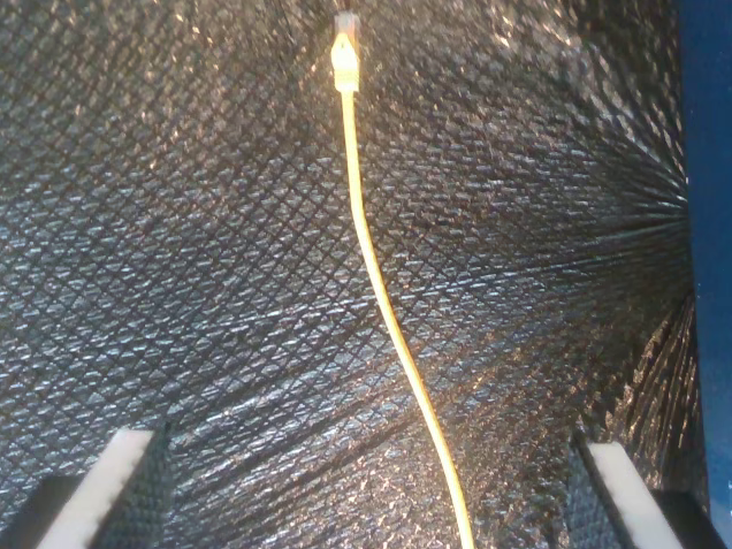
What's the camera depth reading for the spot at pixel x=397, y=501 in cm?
37.6
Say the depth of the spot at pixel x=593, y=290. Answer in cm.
37.9
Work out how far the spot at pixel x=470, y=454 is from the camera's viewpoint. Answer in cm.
37.7
